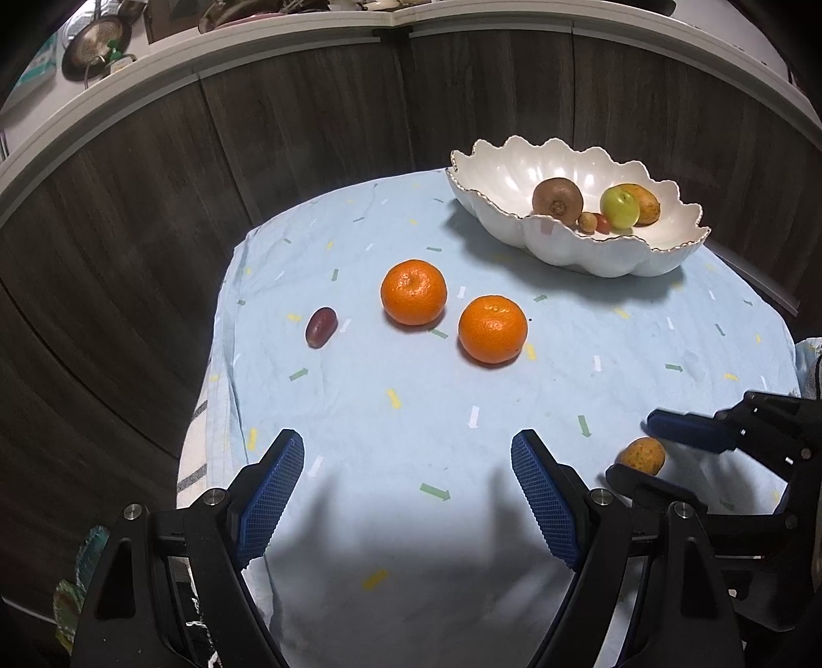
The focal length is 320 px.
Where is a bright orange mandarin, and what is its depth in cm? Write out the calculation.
Location: (415, 293)
Endpoints: (380, 292), (446, 292)
Size in pixels = 446 − 380 = 66 px
Physical size ≈ 4.6 cm
Distance = focal length × physical size / size in pixels = 320 × 4.6 / 66 = 22.3 cm
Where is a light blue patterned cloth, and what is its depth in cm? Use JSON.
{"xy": [375, 571], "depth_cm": 12.8}
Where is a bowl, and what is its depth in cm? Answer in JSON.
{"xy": [492, 182], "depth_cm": 33.9}
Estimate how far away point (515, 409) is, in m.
0.179
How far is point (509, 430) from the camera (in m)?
0.171
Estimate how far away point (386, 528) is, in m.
0.143
